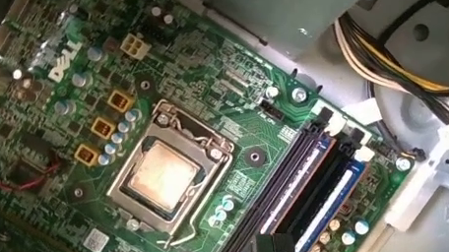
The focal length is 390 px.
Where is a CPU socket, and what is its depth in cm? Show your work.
Location: (174, 167)
Edges: (140, 219), (201, 123)
Span in pixels = √((201 − 140)² + (219 − 123)²) = 114 px
Actual span ≈ 6.7 cm
Distance from the camera = focal length × actual span ÷ span in pixels = 390 × 6.7 ÷ 114 = 22.9 cm
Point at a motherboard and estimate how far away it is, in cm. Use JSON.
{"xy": [141, 143], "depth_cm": 22.2}
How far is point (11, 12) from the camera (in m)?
0.219
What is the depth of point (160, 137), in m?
0.221
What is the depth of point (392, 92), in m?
0.231
